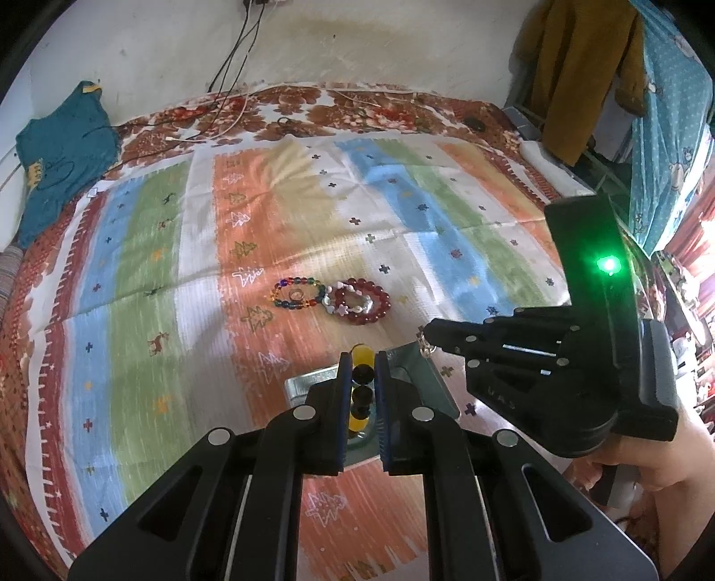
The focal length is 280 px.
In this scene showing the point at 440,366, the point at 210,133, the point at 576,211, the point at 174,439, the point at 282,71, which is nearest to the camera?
the point at 576,211

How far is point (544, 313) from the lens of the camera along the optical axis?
0.160 metres

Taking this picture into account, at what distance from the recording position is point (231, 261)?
1.203ft

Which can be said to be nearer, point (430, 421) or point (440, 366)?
point (430, 421)

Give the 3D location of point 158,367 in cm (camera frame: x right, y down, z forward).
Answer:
(-24.0, 8.5, 25.0)

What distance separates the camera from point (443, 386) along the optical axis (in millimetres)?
241

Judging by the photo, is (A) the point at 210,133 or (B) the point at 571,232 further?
(A) the point at 210,133

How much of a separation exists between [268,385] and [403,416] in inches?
9.22

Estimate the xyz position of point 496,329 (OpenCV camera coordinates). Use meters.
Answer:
(0.090, 0.023, 0.169)

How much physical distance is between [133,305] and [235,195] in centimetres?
27.3

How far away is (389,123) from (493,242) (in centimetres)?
55.9

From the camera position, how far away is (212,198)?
43.0 centimetres

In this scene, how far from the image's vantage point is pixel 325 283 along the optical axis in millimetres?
373

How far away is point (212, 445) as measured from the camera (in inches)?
2.24

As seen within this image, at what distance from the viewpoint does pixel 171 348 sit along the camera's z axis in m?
0.267

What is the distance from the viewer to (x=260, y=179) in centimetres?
48.7

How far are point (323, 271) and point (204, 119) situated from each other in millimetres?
699

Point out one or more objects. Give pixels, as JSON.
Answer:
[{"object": "small silvery trinket", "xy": [423, 347]}]
